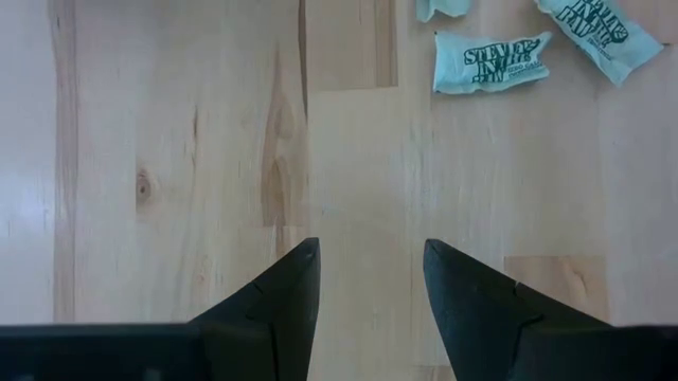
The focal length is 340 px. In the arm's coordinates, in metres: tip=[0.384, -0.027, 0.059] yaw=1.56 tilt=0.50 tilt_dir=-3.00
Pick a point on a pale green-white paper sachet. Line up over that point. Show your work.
Pale green-white paper sachet: at (481, 64)
Spot straight below the gripper: (373, 250)
Error right in the image ~ 0.047 m
Error up in the image ~ 0.080 m
Image right, in the arm's axes = (cos(yaw), sin(yaw)) = (cos(1.56), sin(1.56)) = (0.011, 1.000)
Image up, in the arm's axes = (-sin(yaw), cos(yaw)) = (-1.000, 0.011)
Move = error right * image right + error up * image up = 0.047 * (0.011, 1.000) + 0.080 * (-1.000, 0.011) = (-0.079, 0.048) m
New position = tip + move = (0.384, -0.027) + (-0.079, 0.048) = (0.305, 0.021) m
Length of the move = sqrt((-0.079)**2 + 0.048**2) = 0.092 m
Lined up before moving (within 0.02 m)? 0.092 >= 0.02, so no
